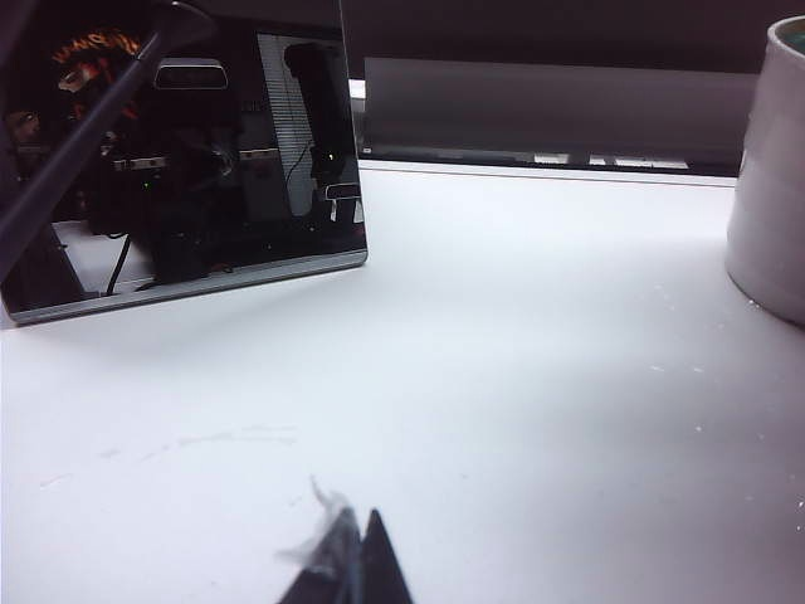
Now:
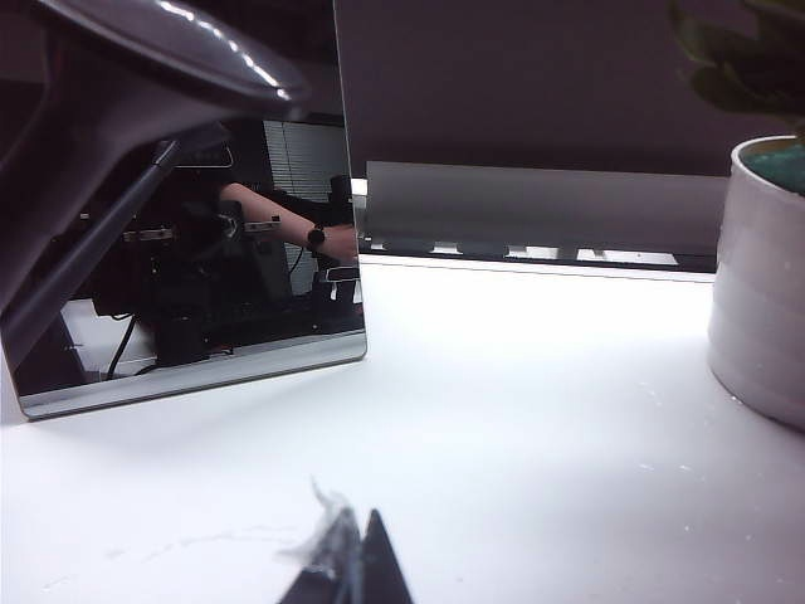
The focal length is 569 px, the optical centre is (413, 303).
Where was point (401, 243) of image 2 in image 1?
[403, 149]
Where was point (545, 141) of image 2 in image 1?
[558, 33]
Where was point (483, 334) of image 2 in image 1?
[489, 240]
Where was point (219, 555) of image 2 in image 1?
[219, 457]
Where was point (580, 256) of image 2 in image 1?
[591, 160]
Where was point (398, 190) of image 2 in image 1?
[398, 91]
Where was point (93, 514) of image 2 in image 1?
[88, 418]
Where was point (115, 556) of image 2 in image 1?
[112, 459]
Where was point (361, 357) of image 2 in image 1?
[362, 263]
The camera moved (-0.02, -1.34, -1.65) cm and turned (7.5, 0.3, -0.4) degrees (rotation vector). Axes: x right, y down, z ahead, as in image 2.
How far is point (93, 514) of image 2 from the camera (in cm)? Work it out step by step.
Same point in image 1: (88, 418)
Lens distortion: small
With the camera's turn undone = (88, 418) rotated by (-7.5, -0.3, 0.4) degrees = (71, 496)
Shift in x = 71 - 93 = -22 px
Pixels from centre = 71 - 413 = -342 px
Depth = (focal length × move right - pixels from centre × move ahead) / shift = (569 × (-0.02) - (-342) × (-1.65)) / (-22) = (-11.38 - 564.3) / (-22) = -575.68 / (-22) = 26.2 cm
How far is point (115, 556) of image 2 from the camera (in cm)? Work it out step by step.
Same point in image 1: (112, 459)
Lens distortion: small
With the camera's turn undone = (112, 459) rotated by (-7.5, -0.3, 0.4) degrees = (93, 541)
Shift in x = 93 - 115 = -22 px
Pixels from centre = 93 - 413 = -320 px
Depth = (focal length × move right - pixels from centre × move ahead) / shift = (569 × (-0.02) - (-320) × (-1.65)) / (-22) = (-11.38 - 528) / (-22) = -539.38 / (-22) = 24.5 cm
